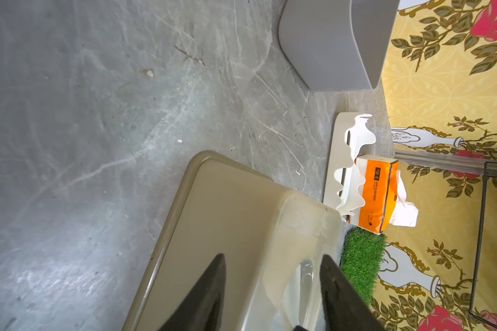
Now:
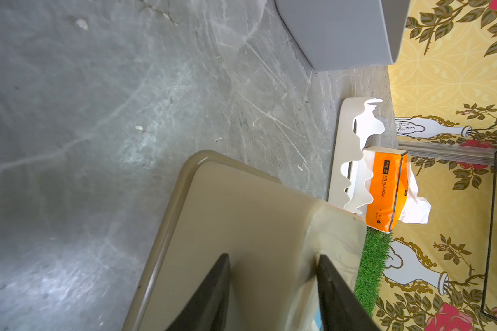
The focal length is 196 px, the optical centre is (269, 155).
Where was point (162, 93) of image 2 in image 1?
[195, 116]
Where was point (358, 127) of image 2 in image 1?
[352, 137]
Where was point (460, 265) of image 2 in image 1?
[452, 269]
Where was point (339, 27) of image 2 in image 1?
[328, 63]
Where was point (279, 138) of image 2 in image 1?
[280, 148]
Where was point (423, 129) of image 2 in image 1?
[418, 138]
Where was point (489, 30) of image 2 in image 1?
[472, 52]
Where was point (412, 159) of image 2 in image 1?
[409, 167]
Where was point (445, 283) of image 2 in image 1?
[437, 286]
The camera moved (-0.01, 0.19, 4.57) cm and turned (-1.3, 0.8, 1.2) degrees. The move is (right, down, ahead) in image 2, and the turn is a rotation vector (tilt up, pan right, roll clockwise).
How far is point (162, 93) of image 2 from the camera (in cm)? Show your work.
Same point in image 1: (195, 116)
Lens distortion: small
Corrected for the turn = (195, 116) rotated by (1.3, -0.8, -1.2) degrees = (191, 113)
Shift in x = 191 - 162 = 29 px
Pixels from centre = 191 - 269 = -78 px
Depth = (focal length × move right - pixels from centre × move ahead) / shift = (196 × (-0.01) - (-78) × 4.57) / 29 = (-1.96 - (-356.46)) / 29 = 354.5 / 29 = 12.2 cm
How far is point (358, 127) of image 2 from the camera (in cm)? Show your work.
Same point in image 1: (352, 137)
Lens distortion: small
Corrected for the turn = (352, 137) rotated by (1.3, -0.8, -1.2) degrees = (349, 131)
Shift in x = 349 - 358 = -9 px, too small to triangulate
Depth by eye ≈ 37.6 cm
